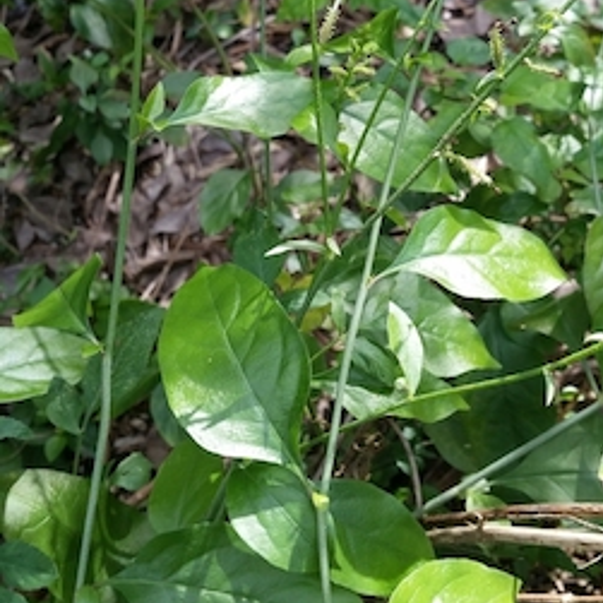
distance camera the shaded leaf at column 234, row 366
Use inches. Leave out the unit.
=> 20.6
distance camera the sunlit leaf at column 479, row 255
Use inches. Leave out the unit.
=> 21.6
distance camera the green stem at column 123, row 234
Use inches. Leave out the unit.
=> 21.8
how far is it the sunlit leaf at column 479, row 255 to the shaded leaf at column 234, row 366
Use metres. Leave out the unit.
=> 0.092
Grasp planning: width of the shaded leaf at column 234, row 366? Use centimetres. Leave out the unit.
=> 4.7
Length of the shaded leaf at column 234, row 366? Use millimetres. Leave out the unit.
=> 65
